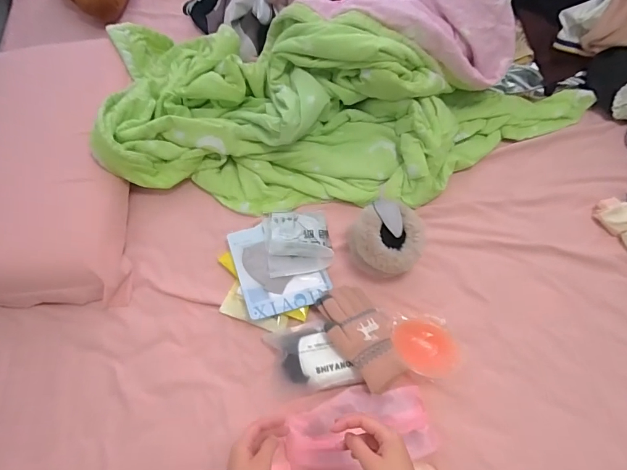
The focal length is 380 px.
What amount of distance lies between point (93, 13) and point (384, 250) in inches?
44.32

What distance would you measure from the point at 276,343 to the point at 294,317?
61mm

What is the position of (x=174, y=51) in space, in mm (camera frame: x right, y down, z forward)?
(-373, -494, 1024)

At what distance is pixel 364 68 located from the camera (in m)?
0.807

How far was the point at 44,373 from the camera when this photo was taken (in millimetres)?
757

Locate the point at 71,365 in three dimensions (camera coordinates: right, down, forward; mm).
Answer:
(-487, 262, 764)

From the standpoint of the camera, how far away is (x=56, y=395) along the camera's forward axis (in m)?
0.742

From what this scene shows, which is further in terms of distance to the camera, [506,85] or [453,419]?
[506,85]

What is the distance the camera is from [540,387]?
0.717 metres

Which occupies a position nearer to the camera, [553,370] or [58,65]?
[553,370]

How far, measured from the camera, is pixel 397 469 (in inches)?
16.50

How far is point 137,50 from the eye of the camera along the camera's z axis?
1018 mm

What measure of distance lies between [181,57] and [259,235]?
567mm

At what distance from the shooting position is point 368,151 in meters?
0.897

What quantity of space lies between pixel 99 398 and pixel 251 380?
301 millimetres

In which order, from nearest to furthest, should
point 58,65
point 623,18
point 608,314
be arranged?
point 608,314
point 623,18
point 58,65

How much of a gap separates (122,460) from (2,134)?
2.808 ft

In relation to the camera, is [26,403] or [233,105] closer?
[26,403]

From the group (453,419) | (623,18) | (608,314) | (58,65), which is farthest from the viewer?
(58,65)

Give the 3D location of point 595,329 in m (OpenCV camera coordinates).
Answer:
(0.548, 0.183, 0.751)

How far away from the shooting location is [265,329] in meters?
0.754

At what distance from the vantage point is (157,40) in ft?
3.481

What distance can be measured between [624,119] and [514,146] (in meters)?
0.271
